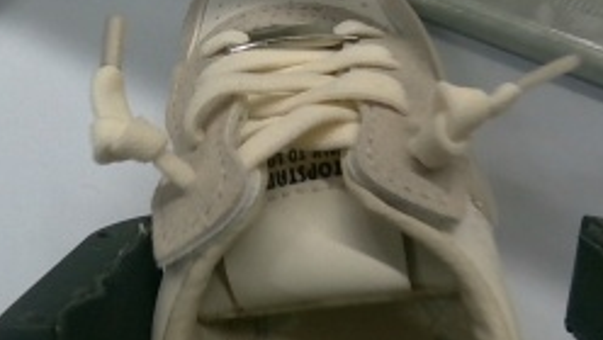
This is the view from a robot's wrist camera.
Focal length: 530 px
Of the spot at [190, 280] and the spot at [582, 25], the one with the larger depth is the spot at [582, 25].
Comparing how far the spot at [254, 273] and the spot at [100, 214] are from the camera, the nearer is the spot at [254, 273].
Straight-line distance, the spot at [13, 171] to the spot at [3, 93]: 3.2 cm.
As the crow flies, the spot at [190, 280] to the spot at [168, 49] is 12.8 cm.
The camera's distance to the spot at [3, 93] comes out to 18.4 cm.
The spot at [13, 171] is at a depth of 17.0 cm.
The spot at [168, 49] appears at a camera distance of 18.5 cm.
